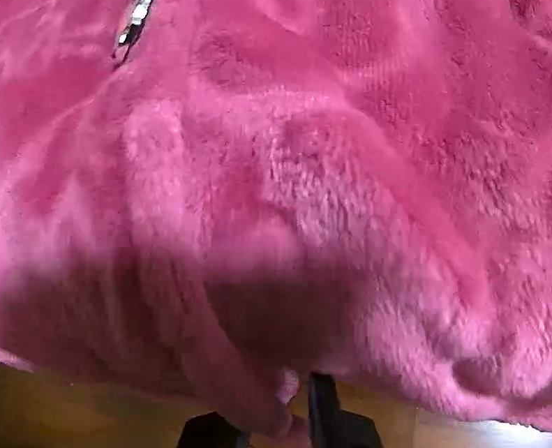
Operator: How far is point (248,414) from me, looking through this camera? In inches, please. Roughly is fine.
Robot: 3 inches
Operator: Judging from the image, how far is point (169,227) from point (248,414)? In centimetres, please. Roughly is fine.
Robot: 4 centimetres
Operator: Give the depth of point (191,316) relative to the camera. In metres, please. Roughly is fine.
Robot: 0.07 metres
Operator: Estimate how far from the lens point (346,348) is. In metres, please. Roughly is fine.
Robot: 0.07 metres
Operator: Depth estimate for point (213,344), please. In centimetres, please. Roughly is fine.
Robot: 7 centimetres
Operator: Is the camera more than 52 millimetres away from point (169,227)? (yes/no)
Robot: yes
